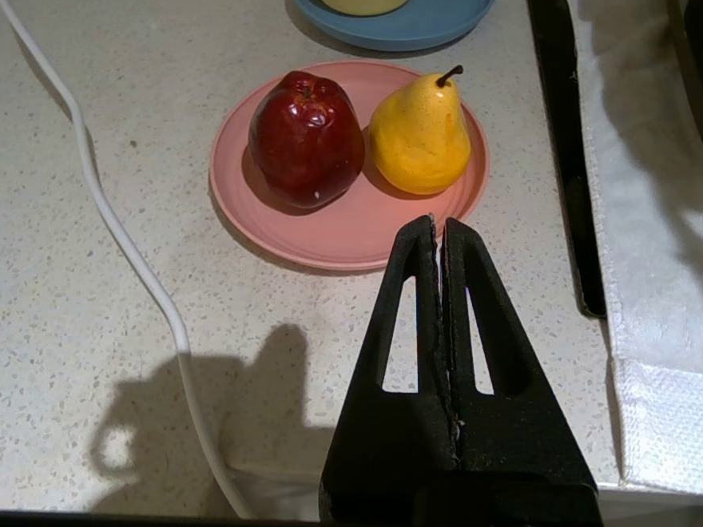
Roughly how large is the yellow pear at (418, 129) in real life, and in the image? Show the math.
Physical size ≈ 7.8 cm
Opposite edges: (413, 81), (425, 194)
Size in pixels = √((425 - 413)² + (194 - 81)²) = 114 px
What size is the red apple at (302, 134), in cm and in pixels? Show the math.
Physical size ≈ 7.8 cm
Opposite edges: (265, 97), (351, 183)
Size in pixels = √((351 - 265)² + (183 - 97)²) = 122 px
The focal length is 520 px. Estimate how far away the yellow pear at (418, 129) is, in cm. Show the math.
Distance from the camera = focal length · physical size / size in pixels = 520 · 7.8 / 114 = 35.6 cm
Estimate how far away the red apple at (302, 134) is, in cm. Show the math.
Distance from the camera = focal length · physical size / size in pixels = 520 · 7.8 / 122 = 33.2 cm
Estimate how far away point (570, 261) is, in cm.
35.5
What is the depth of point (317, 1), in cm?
48.9
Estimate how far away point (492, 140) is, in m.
0.412
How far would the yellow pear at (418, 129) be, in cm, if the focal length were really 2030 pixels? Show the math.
Distance from the camera = focal length · physical size / size in pixels = 2030 · 7.8 / 114 = 138.9 cm
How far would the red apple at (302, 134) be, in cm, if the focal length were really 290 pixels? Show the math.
Distance from the camera = focal length · physical size / size in pixels = 290 · 7.8 / 122 = 18.5 cm
